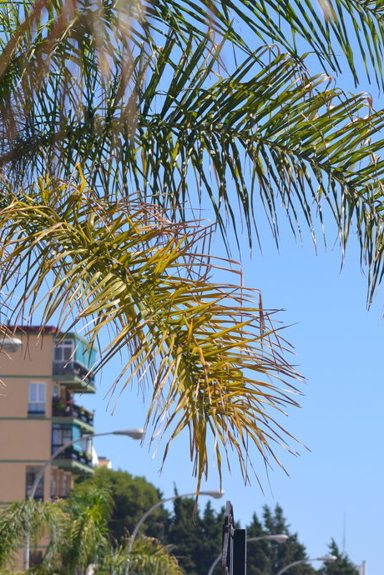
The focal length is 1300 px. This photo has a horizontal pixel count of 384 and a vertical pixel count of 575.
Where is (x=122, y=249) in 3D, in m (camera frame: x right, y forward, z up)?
(-0.35, 6.51, 0.19)

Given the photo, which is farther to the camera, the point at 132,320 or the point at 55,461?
the point at 55,461

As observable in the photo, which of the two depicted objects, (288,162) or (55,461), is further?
(55,461)

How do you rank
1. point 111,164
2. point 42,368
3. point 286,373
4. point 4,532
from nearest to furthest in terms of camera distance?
1. point 286,373
2. point 111,164
3. point 4,532
4. point 42,368

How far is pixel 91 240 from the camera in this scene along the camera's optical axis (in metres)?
6.50

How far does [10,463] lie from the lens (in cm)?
7717

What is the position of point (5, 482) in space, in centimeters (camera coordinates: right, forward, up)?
(-1093, 7658, -1141)

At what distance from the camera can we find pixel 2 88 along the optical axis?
723 cm

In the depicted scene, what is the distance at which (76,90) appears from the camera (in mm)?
6887

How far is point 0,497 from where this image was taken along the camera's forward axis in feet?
250

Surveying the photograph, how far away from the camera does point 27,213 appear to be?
6.58 meters

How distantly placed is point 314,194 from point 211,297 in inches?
56.8

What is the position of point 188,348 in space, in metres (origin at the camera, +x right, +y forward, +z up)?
(-0.02, 6.24, -0.29)

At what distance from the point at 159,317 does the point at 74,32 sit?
1426 millimetres

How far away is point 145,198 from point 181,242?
868 mm

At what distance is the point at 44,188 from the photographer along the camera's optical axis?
22.0 ft

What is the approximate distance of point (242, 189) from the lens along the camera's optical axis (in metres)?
7.49

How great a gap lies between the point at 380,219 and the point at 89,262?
2.00 meters

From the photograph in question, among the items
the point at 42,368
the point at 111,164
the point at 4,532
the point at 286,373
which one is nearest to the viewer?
the point at 286,373

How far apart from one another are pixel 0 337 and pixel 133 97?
5396mm

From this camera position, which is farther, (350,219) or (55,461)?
(55,461)

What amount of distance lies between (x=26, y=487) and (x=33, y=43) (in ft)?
234

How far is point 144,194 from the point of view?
24.5ft
